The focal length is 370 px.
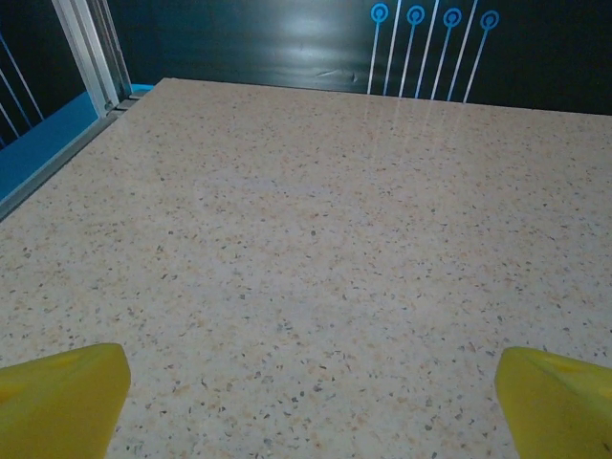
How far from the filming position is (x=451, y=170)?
12.76 inches

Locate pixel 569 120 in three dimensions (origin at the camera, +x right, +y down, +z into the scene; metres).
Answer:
(0.287, -0.119, 0.401)

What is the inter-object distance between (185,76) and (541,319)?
17.88 inches

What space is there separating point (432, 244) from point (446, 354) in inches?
3.30

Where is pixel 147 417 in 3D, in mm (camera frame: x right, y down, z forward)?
(-73, 87, 170)

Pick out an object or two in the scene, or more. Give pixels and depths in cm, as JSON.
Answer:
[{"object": "post", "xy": [91, 48], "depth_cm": 42.6}]

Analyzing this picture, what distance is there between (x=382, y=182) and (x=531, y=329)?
153 millimetres

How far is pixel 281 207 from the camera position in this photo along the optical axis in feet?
0.926

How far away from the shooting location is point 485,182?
31.3 cm

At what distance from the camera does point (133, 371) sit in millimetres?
186

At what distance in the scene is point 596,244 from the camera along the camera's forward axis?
260 mm

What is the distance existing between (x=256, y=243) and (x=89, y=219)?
0.126 metres

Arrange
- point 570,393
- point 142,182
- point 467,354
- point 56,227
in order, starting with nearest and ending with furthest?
1. point 570,393
2. point 467,354
3. point 56,227
4. point 142,182

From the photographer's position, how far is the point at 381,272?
238mm

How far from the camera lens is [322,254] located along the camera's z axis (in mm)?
248

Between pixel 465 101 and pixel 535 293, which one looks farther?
pixel 465 101

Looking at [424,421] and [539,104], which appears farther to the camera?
[539,104]

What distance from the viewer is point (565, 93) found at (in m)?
0.410
